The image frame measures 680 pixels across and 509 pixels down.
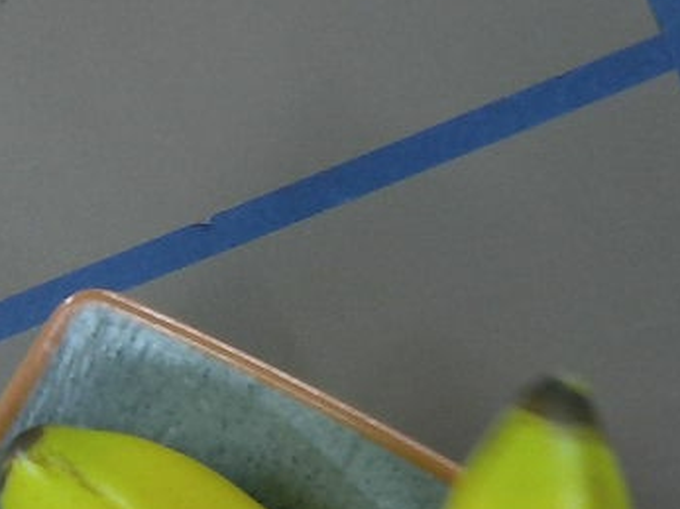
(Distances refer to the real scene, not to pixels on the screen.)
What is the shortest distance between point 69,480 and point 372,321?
3.89 inches

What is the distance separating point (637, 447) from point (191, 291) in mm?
122

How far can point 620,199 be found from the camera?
0.232m

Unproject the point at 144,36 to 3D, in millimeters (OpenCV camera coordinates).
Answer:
(-53, -59, 256)

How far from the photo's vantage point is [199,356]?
17.7 centimetres

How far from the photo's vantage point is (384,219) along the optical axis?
0.788ft

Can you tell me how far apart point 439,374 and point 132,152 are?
0.333 ft

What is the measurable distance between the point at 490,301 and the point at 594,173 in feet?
0.140

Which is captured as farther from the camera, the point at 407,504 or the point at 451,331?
the point at 451,331

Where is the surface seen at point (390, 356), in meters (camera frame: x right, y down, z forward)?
(0.013, 0.026, 0.235)

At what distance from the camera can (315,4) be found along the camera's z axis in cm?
25.0

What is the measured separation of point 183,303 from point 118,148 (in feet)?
0.151

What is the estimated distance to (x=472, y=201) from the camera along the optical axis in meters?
0.237

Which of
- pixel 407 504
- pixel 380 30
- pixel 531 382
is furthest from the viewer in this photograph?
pixel 380 30

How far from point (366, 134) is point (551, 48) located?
53 mm

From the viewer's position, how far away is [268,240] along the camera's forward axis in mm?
244

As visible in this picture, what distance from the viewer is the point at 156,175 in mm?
251

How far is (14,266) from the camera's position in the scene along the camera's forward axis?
0.253m

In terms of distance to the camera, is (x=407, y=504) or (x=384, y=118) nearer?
(x=407, y=504)

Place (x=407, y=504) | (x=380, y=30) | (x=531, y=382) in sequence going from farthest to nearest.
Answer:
(x=380, y=30) > (x=531, y=382) > (x=407, y=504)

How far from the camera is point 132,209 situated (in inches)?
9.85

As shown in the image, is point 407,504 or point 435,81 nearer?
point 407,504

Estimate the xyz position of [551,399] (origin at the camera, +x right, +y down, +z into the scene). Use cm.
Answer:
(3.4, 2.3, 14.4)
